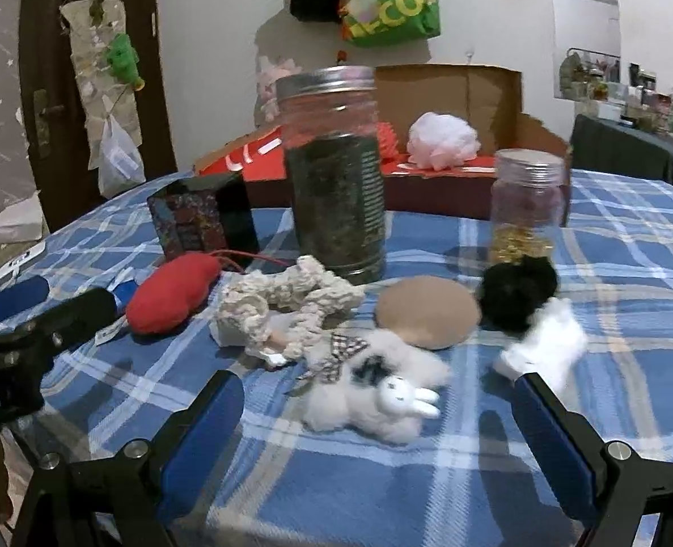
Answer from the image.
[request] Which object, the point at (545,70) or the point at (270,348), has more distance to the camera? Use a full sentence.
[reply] Of the point at (545,70) and the point at (270,348), the one with the larger depth is the point at (545,70).
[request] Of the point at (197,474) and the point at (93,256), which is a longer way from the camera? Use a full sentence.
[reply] Between the point at (197,474) and the point at (93,256), the greater distance from the camera belongs to the point at (93,256).
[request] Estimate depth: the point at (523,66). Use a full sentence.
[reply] The depth of the point at (523,66) is 990 mm.
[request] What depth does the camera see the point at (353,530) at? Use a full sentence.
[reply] The z-distance from the camera to the point at (353,530) is 88 mm.
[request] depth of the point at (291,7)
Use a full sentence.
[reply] The range from the camera to the point at (291,7) is 1019 mm.
